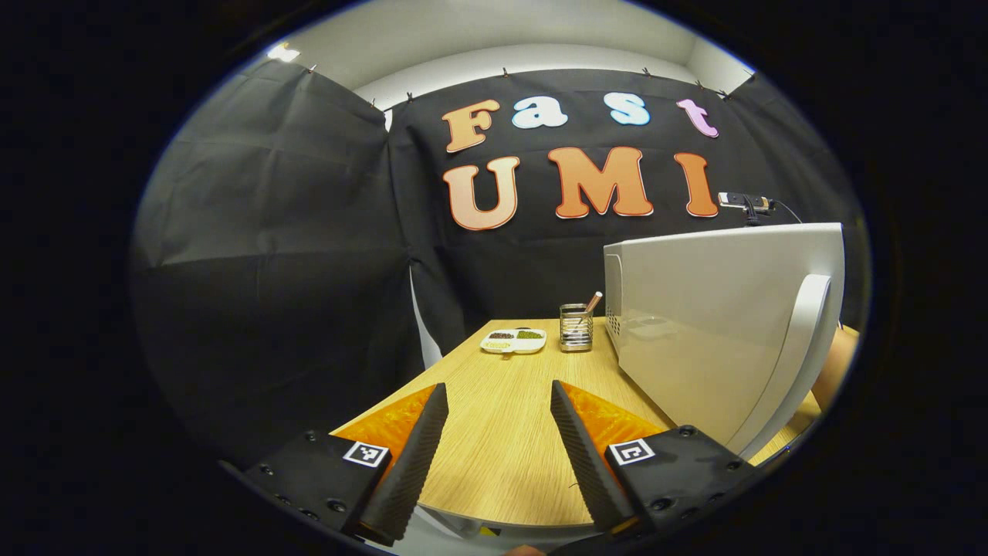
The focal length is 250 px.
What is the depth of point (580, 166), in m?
0.78
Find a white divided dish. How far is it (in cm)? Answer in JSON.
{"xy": [514, 340], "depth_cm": 63.7}
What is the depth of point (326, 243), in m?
0.63
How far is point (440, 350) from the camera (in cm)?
110.0
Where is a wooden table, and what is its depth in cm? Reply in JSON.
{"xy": [502, 463], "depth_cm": 20.8}
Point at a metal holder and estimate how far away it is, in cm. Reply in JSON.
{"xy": [576, 327], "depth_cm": 56.6}
